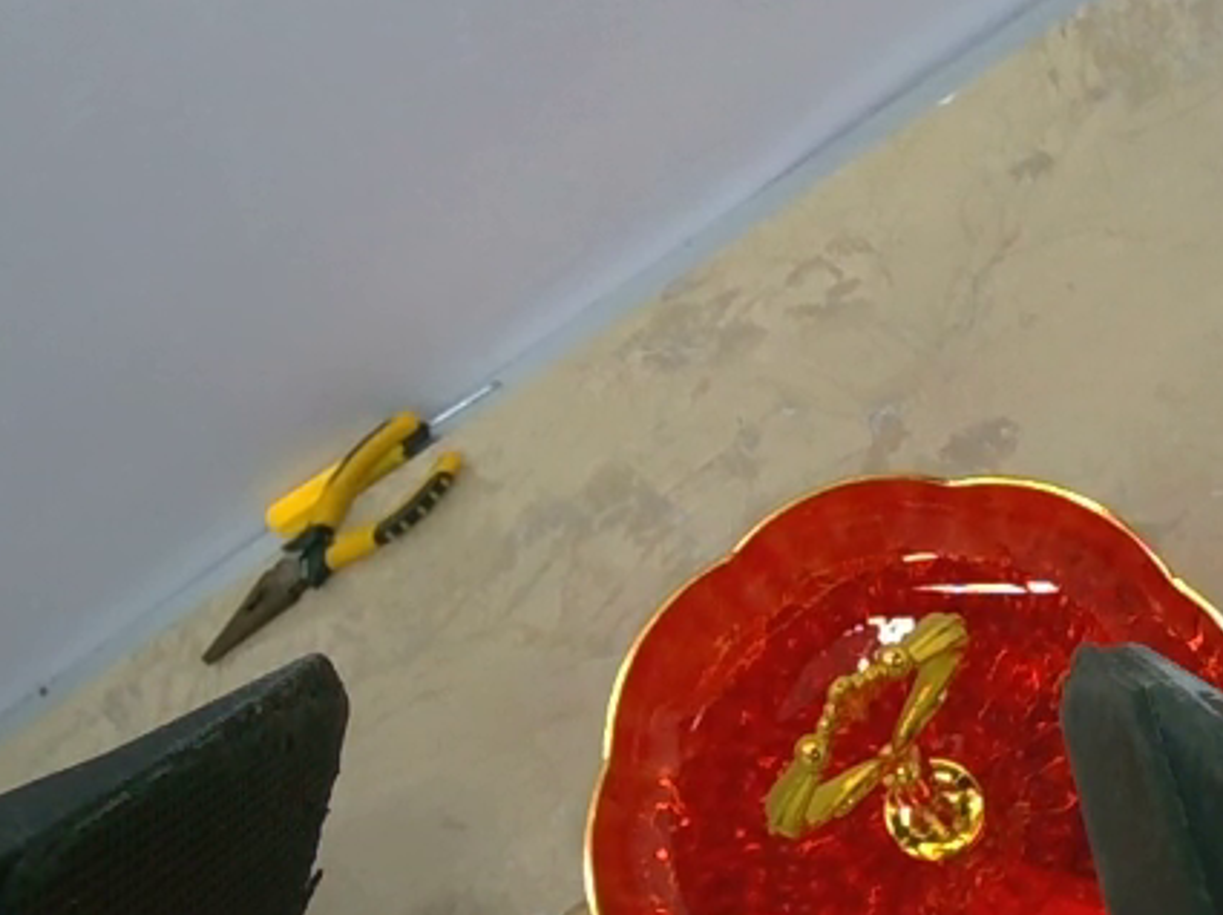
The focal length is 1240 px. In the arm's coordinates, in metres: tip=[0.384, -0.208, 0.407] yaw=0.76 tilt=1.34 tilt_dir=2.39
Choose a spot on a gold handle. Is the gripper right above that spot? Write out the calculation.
Gold handle: pixel (936, 824)
Going straight down, the gripper lands at: (916, 893)
Gap right in the image ≈ 0.005 m
Gap up in the image ≈ 0.016 m
Image right, in the arm's axes = (cos(yaw), sin(yaw)) = (cos(0.76), sin(0.76)) = (0.725, 0.689)
Image up, in the arm's axes = (-sin(yaw), cos(yaw)) = (-0.689, 0.725)
Move = gap right × image right + gap up × image up = 0.005 × (0.725, 0.689) + 0.016 × (-0.689, 0.725) = (-0.007, 0.015) m
Target = tip + move = (0.384, -0.208) + (-0.007, 0.015) = (0.377, -0.193) m
Distance to move = √((-0.007)² + 0.015²) = 0.017 m
Lined up (within 0.02 m)? 0.017 < 0.02, so yes
